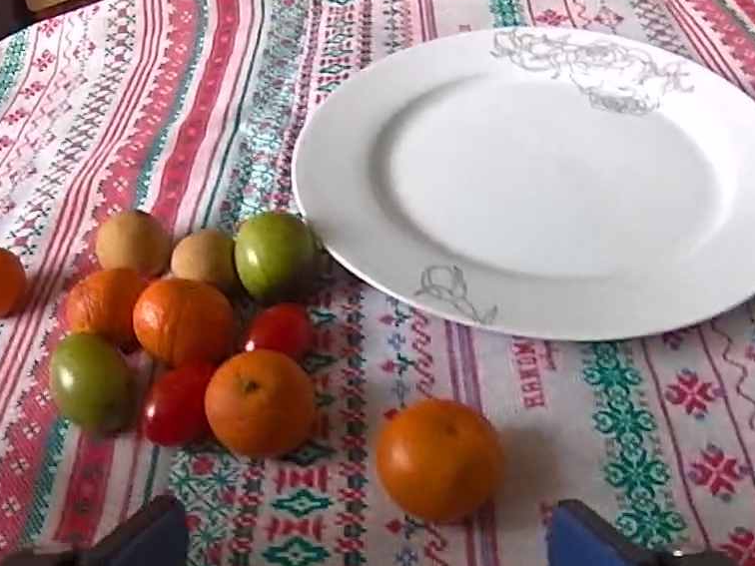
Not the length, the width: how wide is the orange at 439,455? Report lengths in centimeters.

around 3.2 cm

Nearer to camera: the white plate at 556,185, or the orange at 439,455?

the orange

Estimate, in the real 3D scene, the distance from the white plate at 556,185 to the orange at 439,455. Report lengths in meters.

around 0.144 m

